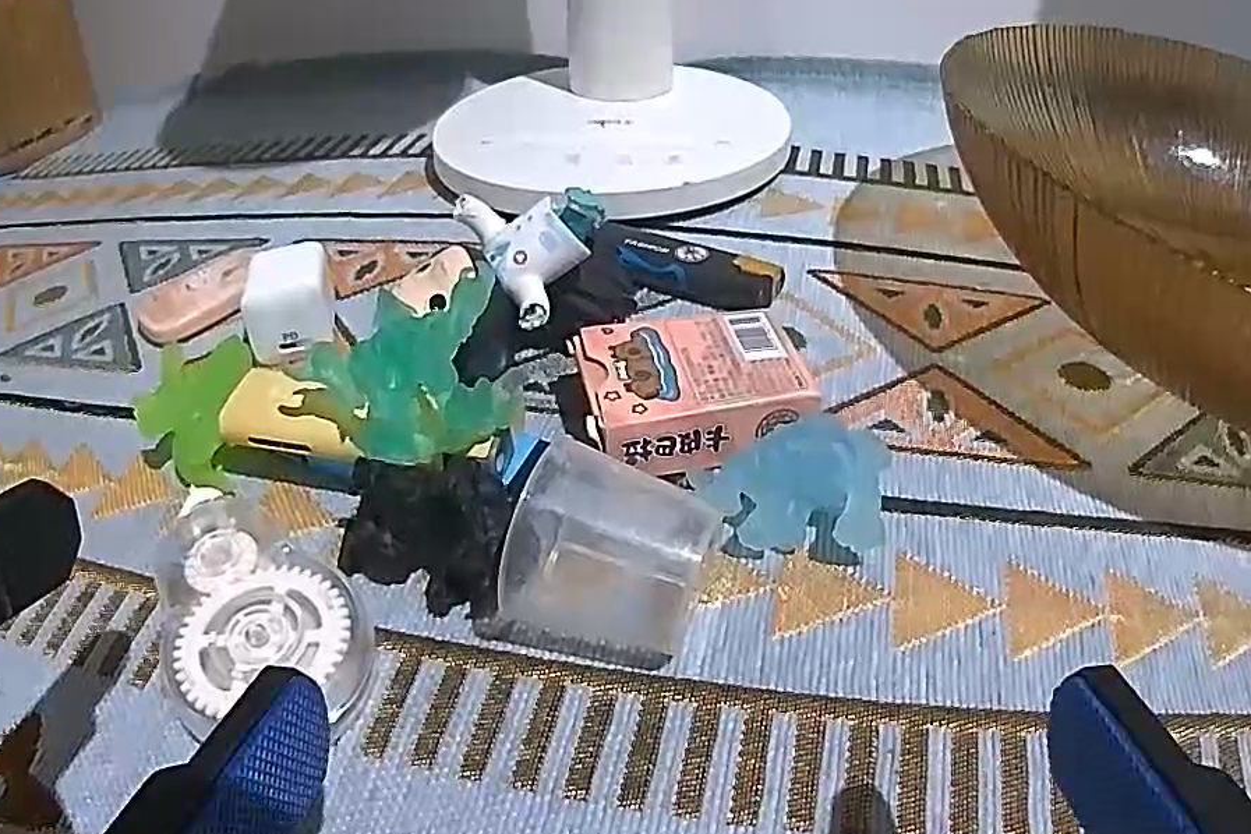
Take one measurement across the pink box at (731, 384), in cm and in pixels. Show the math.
Actual size: about 5.6 cm
Opposite edges: (590, 406), (809, 373)
Size in the image = sqrt((809 - 590)^2 + (406 - 373)^2) = 221 px
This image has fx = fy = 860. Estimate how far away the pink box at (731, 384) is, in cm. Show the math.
Depth = focal length * actual size / size in the image = 860 * 5.6 / 221 = 21.8 cm
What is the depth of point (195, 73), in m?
0.463
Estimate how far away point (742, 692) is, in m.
0.169
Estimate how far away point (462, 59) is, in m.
0.450
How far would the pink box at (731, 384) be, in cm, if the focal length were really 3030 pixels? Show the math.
Depth = focal length * actual size / size in the image = 3030 * 5.6 / 221 = 76.8 cm
